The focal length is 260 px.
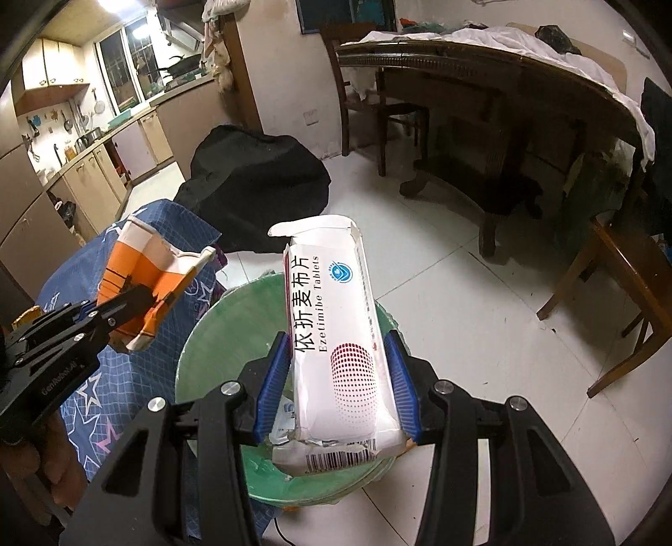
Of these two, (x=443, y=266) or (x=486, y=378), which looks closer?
(x=486, y=378)

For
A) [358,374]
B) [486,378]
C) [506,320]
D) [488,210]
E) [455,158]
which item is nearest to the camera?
[358,374]

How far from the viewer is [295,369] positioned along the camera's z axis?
0.096 meters

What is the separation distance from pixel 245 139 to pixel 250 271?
0.758m

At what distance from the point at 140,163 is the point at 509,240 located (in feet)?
11.639

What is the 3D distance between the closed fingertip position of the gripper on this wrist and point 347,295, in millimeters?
32

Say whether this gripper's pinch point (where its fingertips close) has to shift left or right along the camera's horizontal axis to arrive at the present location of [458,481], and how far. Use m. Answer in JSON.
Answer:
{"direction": "right", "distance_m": 0.026}

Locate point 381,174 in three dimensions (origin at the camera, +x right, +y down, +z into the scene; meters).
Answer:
(0.242, -0.576, 1.347)

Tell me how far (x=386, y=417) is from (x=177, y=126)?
5.889 ft

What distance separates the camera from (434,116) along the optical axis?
1214mm

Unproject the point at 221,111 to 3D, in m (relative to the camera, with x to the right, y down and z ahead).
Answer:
(-0.746, -1.061, 1.260)

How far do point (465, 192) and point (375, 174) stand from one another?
63.1 centimetres

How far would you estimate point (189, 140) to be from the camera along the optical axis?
1276 millimetres

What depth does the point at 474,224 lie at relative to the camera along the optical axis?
1.010 meters

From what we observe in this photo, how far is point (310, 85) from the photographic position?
3.957ft

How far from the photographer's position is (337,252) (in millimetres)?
127

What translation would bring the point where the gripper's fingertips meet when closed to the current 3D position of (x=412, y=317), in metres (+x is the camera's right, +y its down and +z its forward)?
(0.227, 0.086, 0.644)

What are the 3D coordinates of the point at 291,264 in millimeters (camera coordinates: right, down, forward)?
(-22, -6, 122)

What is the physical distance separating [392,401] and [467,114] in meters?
0.704

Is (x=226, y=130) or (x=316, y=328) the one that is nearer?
(x=316, y=328)

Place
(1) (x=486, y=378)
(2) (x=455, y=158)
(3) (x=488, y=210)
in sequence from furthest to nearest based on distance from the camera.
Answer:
1. (2) (x=455, y=158)
2. (3) (x=488, y=210)
3. (1) (x=486, y=378)

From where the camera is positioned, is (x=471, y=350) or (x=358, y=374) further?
(x=471, y=350)

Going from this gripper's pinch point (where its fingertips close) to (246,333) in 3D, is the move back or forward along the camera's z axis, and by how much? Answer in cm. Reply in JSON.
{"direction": "forward", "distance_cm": 18.8}

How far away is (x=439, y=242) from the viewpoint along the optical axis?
3.174 ft

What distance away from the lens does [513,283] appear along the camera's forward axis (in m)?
0.789

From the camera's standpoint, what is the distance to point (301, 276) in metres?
0.118

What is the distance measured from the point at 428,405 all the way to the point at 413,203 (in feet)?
3.937
